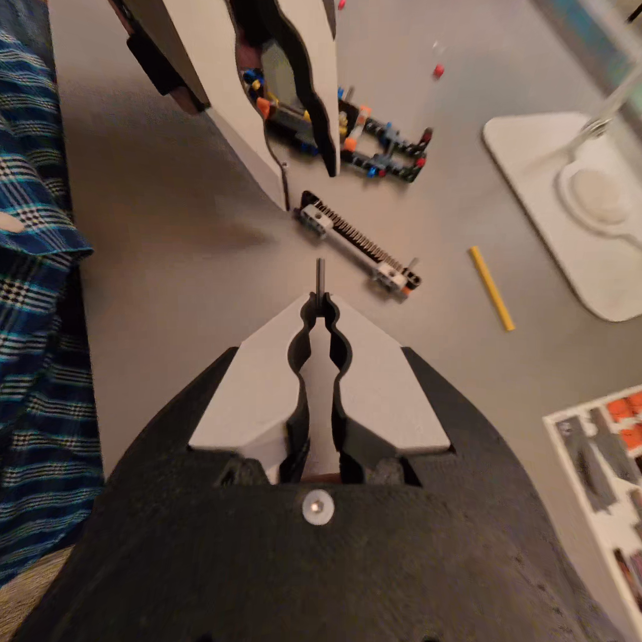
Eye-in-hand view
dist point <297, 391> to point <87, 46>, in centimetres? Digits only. 32.3
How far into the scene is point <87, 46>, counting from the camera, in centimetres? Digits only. 21.1
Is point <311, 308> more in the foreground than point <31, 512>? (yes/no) yes
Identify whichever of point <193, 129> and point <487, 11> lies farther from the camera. point <487, 11>
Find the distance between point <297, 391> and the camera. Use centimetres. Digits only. 7.8
